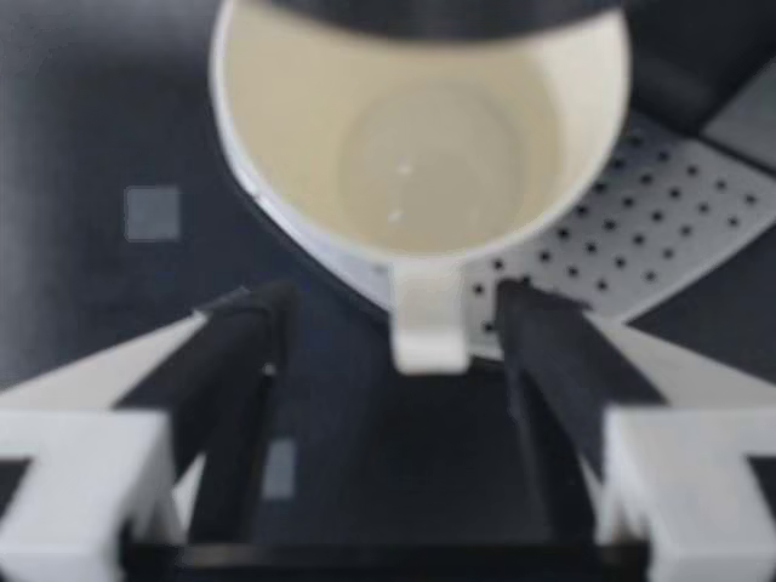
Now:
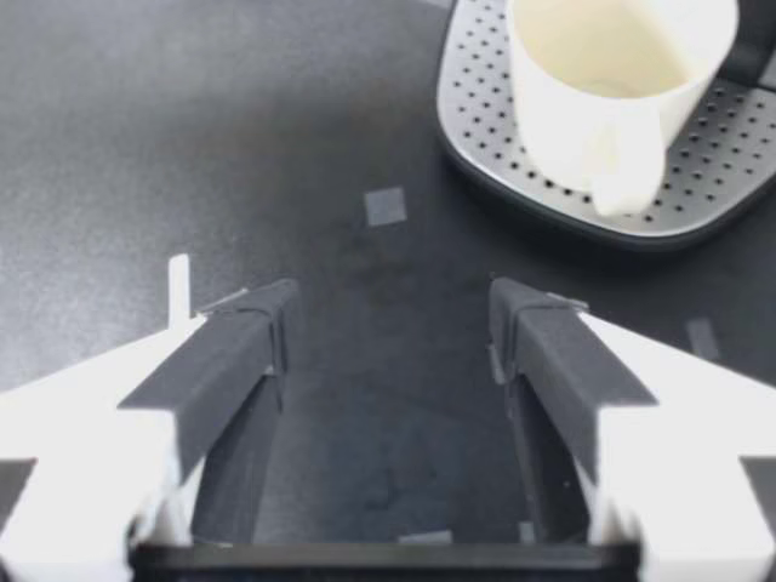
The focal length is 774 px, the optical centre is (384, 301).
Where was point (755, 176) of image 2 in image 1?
[656, 286]
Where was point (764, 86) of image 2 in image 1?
[707, 138]
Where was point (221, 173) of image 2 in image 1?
out of view
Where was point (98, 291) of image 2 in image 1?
out of view
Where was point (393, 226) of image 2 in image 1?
[159, 244]
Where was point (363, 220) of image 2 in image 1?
[119, 227]
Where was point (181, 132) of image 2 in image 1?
out of view
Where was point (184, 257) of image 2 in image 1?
out of view
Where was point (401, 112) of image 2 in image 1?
[198, 65]
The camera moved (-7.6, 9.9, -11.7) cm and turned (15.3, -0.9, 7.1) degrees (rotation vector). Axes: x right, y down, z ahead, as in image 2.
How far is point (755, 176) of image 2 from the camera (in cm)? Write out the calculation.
Same point in image 1: (656, 286)
Lens distortion: small
Corrected for the turn = (656, 286) rotated by (-15.3, 0.9, -7.1) degrees = (686, 461)
Parallax in y = 461 - 176 = 285 px
Pixels from centre = 461 - 301 = 160 px
Depth = (focal length · move down - pixels from centre · move ahead) / parallax = (774 · 9.9 - 160 · (-11.7)) / 285 = (7662.6 - (-1872)) / 285 = 9534.6 / 285 = 33.5 cm
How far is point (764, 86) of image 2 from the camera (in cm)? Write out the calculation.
Same point in image 1: (707, 138)
Lens distortion: small
Corrected for the turn = (707, 138) rotated by (-15.3, 0.9, -7.1) degrees = (703, 308)
Parallax in y = 308 - 86 = 222 px
Pixels from centre = 308 - 301 = 7 px
Depth = (focal length · move down - pixels from centre · move ahead) / parallax = (774 · 9.9 - 7 · (-11.7)) / 222 = (7662.6 - (-81.9)) / 222 = 7744.5 / 222 = 34.9 cm
